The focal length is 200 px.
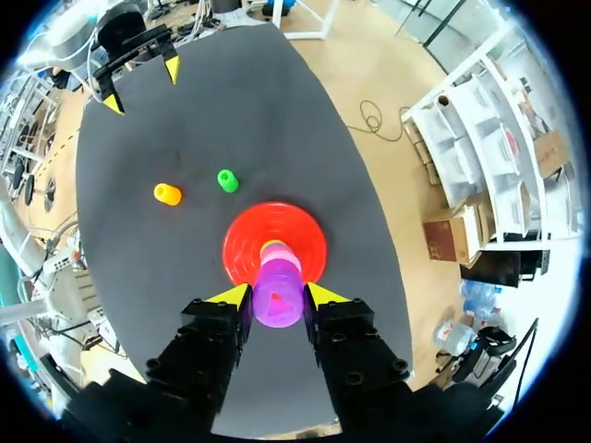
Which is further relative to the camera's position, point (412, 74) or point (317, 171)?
point (412, 74)

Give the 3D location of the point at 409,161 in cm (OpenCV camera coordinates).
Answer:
(87.8, -38.7, 113.9)

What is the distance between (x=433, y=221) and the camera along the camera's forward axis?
1.013 metres

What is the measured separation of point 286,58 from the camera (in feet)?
1.162

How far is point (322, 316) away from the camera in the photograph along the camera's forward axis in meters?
0.081

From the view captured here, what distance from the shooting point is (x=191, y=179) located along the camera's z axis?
0.322m

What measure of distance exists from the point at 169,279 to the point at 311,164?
13.38 inches

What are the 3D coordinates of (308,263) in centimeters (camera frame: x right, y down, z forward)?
(3.9, 7.7, 30.9)

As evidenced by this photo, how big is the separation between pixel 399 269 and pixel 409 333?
0.613ft

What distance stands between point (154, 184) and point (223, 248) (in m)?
0.191

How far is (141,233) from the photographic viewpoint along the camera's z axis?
1.007 feet

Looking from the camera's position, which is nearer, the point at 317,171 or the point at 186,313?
the point at 186,313

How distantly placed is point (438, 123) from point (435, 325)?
1.616 metres

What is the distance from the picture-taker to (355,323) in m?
0.076

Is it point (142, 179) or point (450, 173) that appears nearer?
point (142, 179)

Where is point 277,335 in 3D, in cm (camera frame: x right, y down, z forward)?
(-1.4, 22.4, 31.6)

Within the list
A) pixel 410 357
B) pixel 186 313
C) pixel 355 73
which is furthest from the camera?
pixel 355 73

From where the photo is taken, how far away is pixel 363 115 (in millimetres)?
1132

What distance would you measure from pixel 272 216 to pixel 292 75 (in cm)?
31.8

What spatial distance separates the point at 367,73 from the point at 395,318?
66.66 inches

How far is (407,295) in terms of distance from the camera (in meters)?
1.071

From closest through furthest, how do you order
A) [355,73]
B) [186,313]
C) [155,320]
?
[186,313] → [155,320] → [355,73]

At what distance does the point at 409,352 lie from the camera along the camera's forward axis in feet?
1.097
